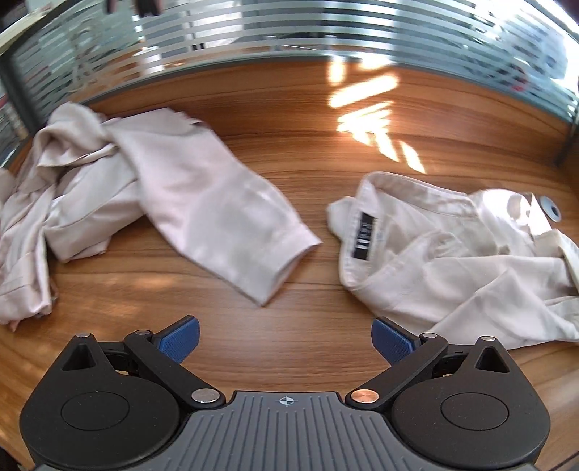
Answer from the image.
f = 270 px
When you look at this photo, can you tell me which of the two, the wooden desk @ <289, 319> or the spot at pixel <384, 203>, is positioned farther away from the camera that took it?
spot at pixel <384, 203>
Tell me the distance between the camera and the crumpled white shirt @ <452, 253>. I need it in inches. Number only.
11.1
What's the distance from my viewpoint to the spot at pixel <316, 58>, in inches? Number only.
12.5
Find the real distance, not the image one, between the crumpled white shirt @ <452, 253> and the wooden desk @ <289, 319>. I need it in inches. Number only.
8.1
how far away is the spot at pixel <182, 216> from the camera in this shot
I need it in inches. Number only.
12.5
